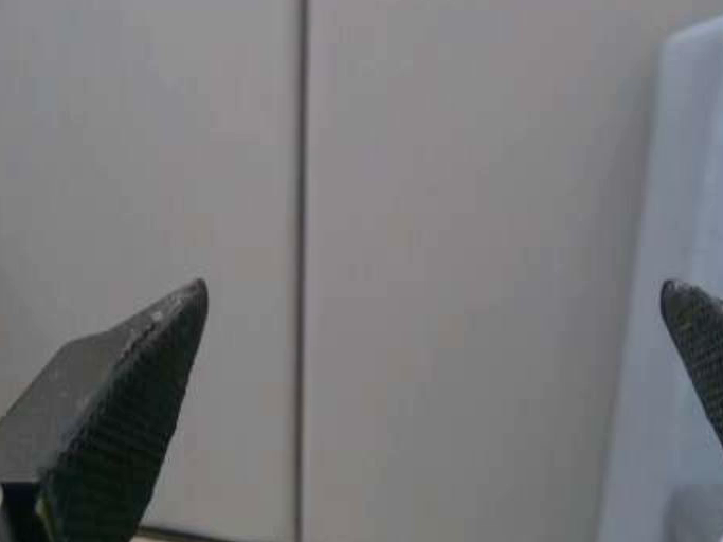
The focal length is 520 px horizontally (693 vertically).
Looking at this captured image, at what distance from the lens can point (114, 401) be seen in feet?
0.278

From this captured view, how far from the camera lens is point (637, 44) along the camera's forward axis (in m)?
0.426

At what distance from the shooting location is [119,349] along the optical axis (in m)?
0.094

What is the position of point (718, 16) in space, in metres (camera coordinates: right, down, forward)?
(0.295, -0.158, 0.409)

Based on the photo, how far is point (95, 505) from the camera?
80mm

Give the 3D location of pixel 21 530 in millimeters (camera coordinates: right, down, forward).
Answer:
(-46, 26, 71)

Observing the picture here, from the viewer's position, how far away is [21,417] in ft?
0.265

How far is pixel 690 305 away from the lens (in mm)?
105

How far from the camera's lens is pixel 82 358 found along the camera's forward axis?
0.093 metres

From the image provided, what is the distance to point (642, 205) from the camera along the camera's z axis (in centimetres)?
45.6

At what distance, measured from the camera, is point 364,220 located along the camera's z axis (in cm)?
50.2
